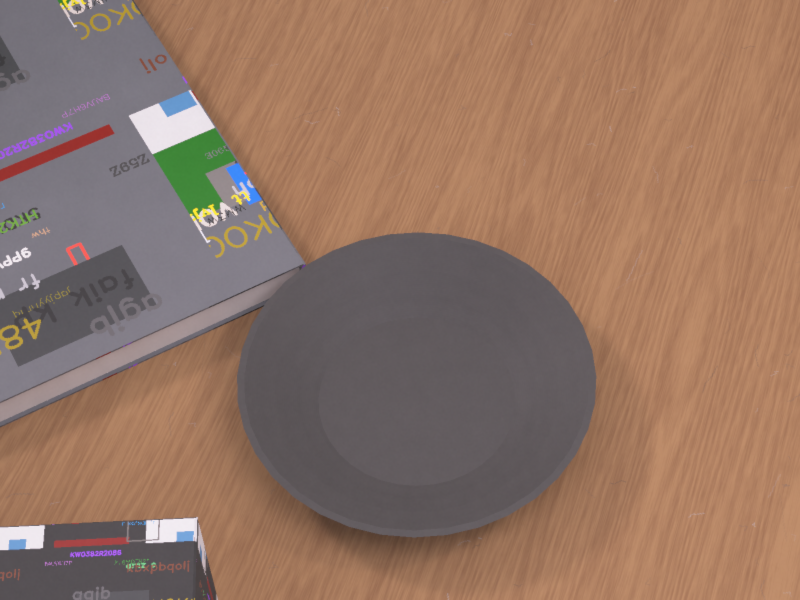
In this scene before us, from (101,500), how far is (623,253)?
25.3 centimetres

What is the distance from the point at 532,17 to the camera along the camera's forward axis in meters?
0.86

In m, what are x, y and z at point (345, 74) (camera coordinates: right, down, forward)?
(-0.026, -0.109, 0.843)

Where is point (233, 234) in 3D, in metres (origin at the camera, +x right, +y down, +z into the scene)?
(-0.073, -0.029, 0.767)

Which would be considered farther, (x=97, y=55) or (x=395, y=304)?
(x=97, y=55)

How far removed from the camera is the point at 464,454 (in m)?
0.72

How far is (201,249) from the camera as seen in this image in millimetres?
763

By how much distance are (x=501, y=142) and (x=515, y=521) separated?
0.20 metres

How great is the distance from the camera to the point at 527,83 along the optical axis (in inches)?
32.95

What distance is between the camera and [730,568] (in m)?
0.69

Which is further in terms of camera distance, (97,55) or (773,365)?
(97,55)

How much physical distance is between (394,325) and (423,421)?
0.163 ft

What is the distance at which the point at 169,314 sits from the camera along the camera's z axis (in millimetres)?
743

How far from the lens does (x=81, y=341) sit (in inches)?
28.99

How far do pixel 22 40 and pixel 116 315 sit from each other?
0.561 feet

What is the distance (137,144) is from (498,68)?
178mm

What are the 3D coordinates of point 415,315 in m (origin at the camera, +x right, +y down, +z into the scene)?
(0.007, 0.007, 0.756)

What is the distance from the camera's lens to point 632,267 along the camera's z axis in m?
0.77

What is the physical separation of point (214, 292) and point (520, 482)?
15.8 centimetres

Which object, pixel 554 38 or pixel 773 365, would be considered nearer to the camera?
pixel 773 365

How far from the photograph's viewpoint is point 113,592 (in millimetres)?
605
